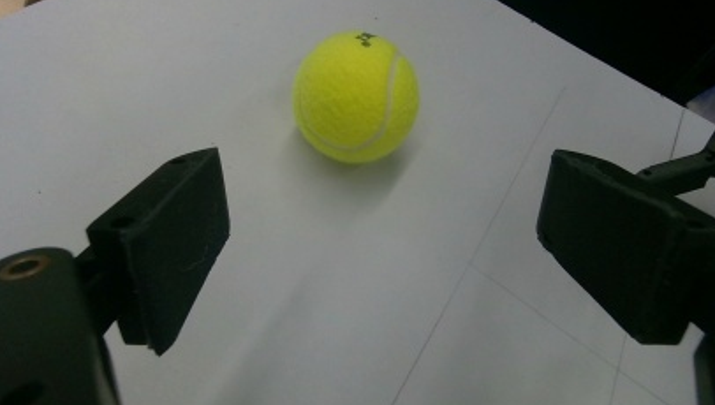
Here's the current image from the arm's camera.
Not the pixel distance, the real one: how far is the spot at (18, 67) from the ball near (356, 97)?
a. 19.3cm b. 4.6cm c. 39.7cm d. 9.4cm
a
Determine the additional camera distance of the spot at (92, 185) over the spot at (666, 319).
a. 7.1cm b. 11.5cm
b
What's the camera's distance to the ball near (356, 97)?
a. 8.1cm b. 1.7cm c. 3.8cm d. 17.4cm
d
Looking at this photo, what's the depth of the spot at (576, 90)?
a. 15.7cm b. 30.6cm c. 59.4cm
b
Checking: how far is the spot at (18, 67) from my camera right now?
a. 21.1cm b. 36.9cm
a
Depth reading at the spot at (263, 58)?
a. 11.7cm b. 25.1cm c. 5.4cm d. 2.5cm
b
